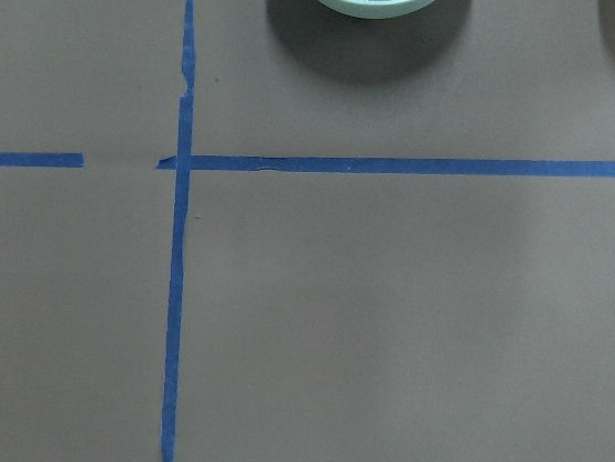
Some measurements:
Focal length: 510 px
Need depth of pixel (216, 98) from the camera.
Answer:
351 millimetres
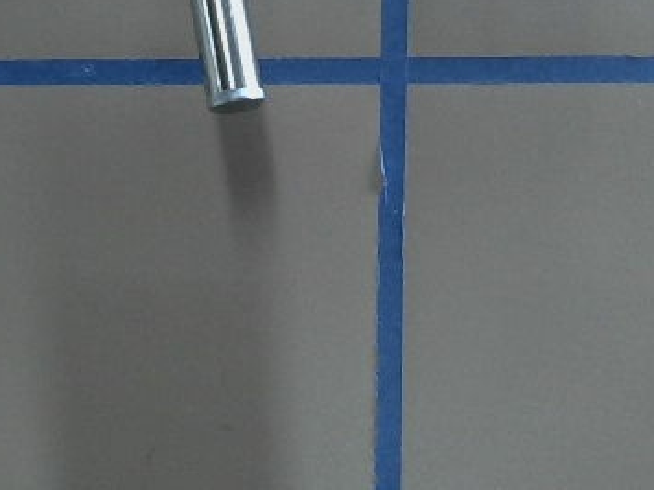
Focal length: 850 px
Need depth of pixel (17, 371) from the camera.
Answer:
335 millimetres
